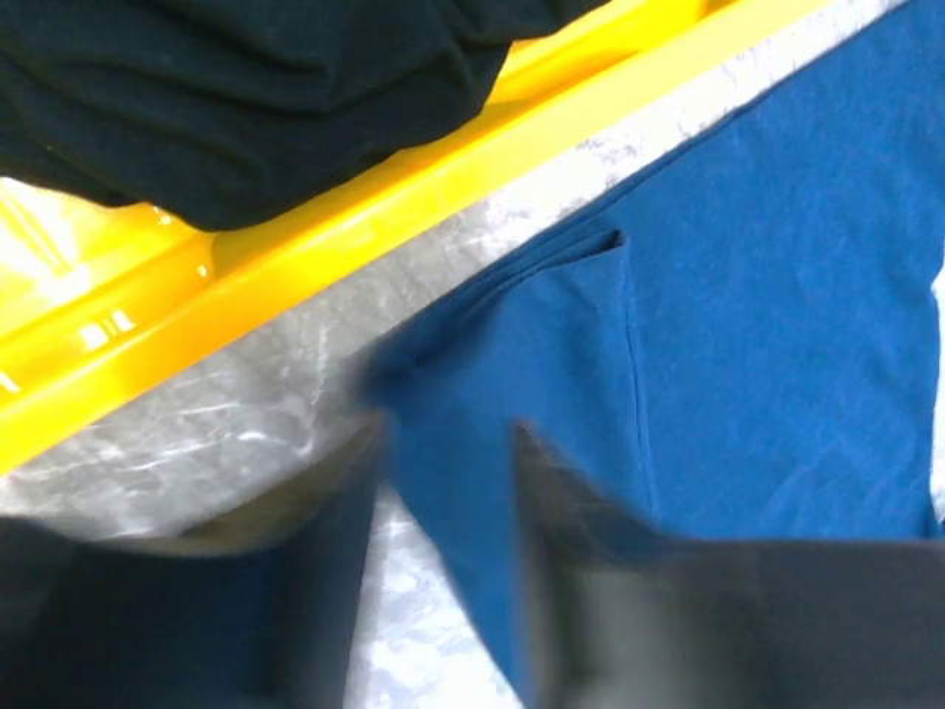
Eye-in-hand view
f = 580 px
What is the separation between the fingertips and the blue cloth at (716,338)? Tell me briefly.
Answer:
About 16.4cm straight-line.
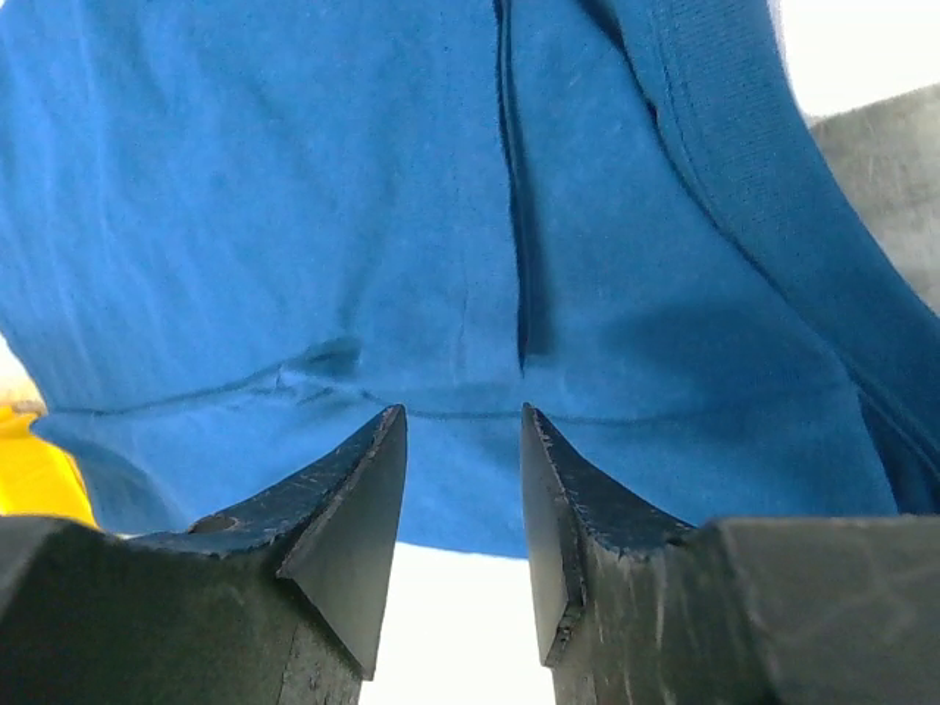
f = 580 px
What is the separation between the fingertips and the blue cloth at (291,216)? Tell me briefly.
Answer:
About 12.8cm straight-line.
